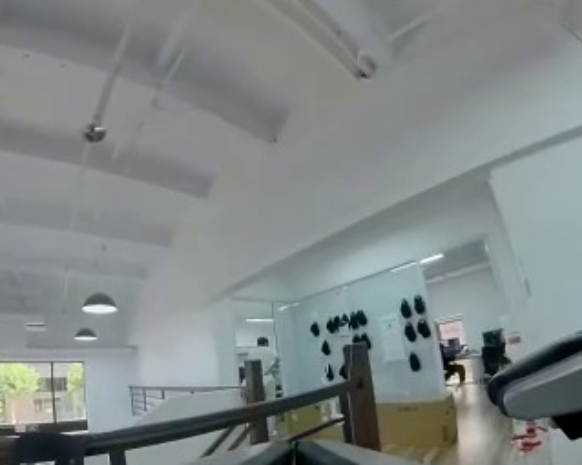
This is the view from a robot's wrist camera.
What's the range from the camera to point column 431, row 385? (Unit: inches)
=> 115.5 in
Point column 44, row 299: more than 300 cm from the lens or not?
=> yes
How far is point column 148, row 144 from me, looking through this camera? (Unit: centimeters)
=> 312.8 cm
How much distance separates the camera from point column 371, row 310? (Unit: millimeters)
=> 3897 mm
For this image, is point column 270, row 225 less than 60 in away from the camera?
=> no
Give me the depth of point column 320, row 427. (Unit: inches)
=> 52.7 in
